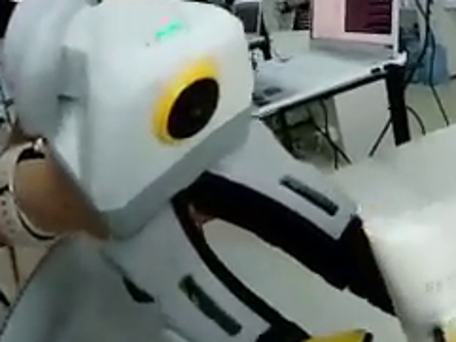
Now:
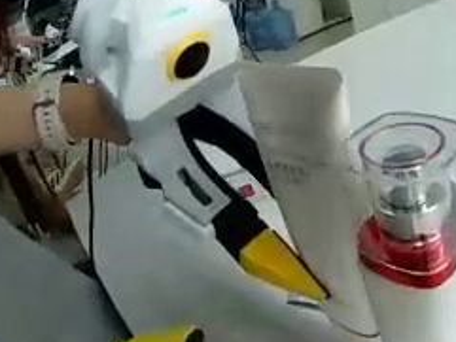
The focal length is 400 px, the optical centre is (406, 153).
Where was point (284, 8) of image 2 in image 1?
[439, 44]
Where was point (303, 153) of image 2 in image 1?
moved
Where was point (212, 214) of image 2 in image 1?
moved
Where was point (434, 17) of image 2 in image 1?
out of view
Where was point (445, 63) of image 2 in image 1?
out of view
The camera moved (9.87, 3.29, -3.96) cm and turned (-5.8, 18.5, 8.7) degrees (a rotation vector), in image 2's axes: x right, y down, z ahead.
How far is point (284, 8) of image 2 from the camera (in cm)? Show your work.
In image 1: (439, 44)
Lens distortion: too large to triangulate
Estimated depth: about 341.5 cm
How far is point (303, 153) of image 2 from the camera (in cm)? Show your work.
In image 1: it moved, so can't triangulate
Estimated depth: about 14.8 cm
